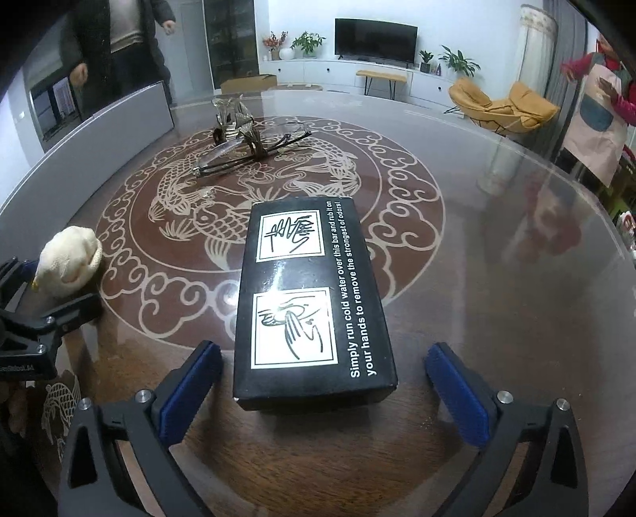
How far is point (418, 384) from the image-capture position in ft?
0.33

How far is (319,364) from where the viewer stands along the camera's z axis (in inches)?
3.22

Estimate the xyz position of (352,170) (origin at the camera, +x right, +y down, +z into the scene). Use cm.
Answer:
(2.9, -9.2, 20.6)

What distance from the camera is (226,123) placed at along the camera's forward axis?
256mm

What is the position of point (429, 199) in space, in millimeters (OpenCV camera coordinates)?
(91, -62, 184)

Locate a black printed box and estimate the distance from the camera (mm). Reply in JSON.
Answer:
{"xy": [314, 302], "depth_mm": 97}

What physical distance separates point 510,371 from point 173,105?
2.887 ft

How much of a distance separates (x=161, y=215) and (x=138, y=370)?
133 millimetres

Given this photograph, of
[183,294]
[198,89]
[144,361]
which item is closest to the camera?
[144,361]

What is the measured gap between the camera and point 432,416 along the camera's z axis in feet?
0.30

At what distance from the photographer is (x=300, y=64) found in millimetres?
1956

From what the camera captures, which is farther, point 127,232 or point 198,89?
point 198,89

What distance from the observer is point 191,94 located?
253.8cm

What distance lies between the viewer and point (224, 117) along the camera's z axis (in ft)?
0.82

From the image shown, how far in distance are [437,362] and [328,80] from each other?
2.85 m

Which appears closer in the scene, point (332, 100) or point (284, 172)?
point (284, 172)

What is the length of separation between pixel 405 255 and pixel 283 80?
3028mm

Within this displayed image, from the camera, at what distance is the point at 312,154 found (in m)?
0.22
